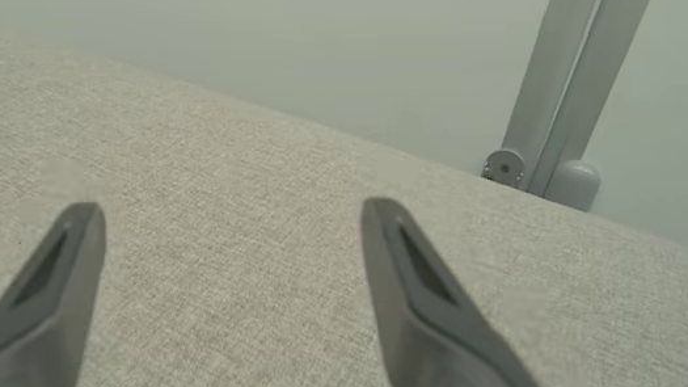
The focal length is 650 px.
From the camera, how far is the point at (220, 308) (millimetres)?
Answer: roughly 215 millimeters
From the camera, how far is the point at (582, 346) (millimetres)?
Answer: roughly 237 millimeters
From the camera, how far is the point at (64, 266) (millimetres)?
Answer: roughly 86 millimeters
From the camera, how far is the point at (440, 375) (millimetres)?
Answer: roughly 85 millimeters
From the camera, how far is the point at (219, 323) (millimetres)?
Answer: roughly 210 millimeters
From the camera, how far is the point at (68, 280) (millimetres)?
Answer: roughly 84 millimeters
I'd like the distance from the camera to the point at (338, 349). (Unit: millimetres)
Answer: roughly 213 millimeters
